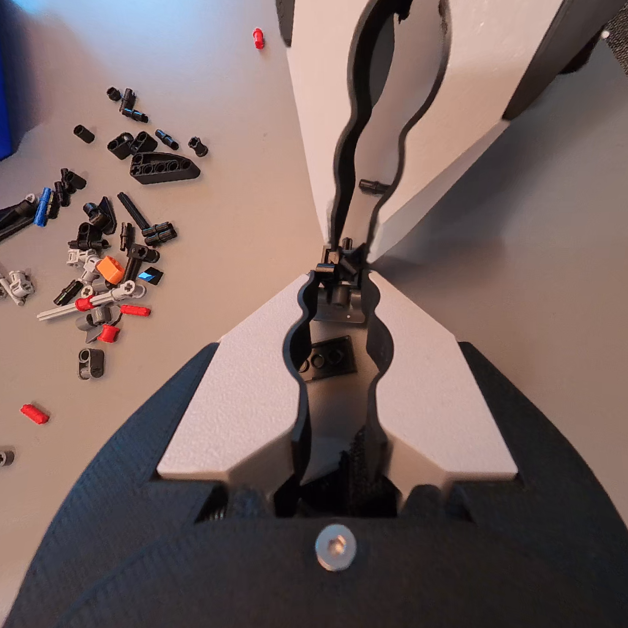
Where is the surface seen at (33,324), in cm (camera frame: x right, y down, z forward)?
(-15.6, 0.6, 20.4)

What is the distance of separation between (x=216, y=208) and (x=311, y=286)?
0.094 m

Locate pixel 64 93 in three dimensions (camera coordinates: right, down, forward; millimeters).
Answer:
(-168, -151, 245)

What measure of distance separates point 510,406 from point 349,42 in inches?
3.95

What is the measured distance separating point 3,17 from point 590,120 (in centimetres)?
42.3

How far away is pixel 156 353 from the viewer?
0.581ft

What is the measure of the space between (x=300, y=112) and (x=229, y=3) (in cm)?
18.5

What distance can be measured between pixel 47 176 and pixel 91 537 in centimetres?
25.0

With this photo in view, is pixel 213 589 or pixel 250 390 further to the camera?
pixel 250 390

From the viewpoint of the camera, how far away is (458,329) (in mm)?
138

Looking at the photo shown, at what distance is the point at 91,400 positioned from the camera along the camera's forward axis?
0.181 m

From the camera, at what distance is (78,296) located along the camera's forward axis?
0.656ft

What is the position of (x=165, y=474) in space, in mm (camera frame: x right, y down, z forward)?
(-27, 29, 65)

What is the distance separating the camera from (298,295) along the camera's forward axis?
0.115m

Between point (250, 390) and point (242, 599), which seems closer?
point (242, 599)

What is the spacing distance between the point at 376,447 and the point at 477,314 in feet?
0.297

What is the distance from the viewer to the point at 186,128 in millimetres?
207

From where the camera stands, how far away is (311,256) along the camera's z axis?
6.49 inches

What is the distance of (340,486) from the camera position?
0.135m

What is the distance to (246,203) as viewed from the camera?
7.18 inches
